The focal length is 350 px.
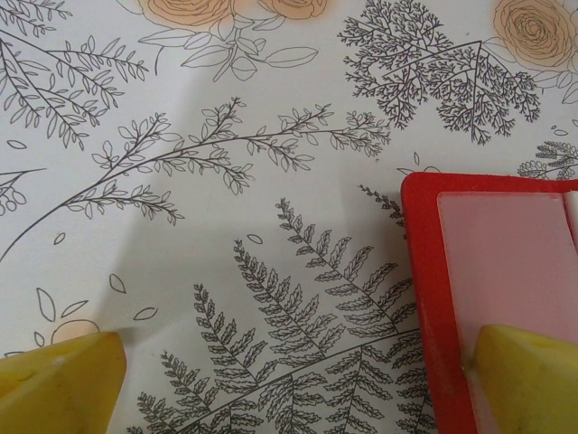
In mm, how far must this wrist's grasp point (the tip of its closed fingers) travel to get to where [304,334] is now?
14

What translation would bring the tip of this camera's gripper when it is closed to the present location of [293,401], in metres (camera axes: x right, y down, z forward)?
(-0.002, 0.020, 0.009)

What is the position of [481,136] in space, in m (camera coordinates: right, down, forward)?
(0.073, -0.031, 0.135)

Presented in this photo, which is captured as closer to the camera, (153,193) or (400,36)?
(153,193)

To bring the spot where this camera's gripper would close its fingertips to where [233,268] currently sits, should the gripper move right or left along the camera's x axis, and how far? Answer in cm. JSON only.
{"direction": "left", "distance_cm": 2.0}

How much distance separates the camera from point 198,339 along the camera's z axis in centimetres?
10.3

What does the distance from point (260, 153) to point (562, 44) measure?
5.65 inches

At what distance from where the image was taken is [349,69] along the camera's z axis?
13.4cm

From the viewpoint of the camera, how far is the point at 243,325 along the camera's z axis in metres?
0.11

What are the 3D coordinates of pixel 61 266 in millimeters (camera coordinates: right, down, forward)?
(-68, 14, 103)

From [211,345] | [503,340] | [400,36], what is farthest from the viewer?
[400,36]

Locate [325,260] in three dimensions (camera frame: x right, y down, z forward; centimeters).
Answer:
(1.1, 1.4, 11.4)

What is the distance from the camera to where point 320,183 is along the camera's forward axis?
12.1 centimetres

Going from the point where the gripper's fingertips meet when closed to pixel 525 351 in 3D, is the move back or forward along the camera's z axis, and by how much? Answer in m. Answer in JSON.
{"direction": "back", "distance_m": 0.019}

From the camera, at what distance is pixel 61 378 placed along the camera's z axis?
0.235ft

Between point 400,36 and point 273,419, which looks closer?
point 273,419

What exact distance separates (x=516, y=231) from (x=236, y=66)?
110 mm

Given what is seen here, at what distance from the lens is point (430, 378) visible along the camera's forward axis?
0.09 meters

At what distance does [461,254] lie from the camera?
102 millimetres

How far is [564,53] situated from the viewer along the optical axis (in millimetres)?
151

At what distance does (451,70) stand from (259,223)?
100mm

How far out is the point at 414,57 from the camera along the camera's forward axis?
140mm

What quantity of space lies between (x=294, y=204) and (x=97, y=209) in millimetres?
62

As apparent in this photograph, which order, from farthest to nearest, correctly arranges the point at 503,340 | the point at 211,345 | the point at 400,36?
the point at 400,36
the point at 211,345
the point at 503,340

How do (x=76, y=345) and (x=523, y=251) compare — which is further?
(x=523, y=251)

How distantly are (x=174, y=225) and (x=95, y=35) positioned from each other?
7.5 cm
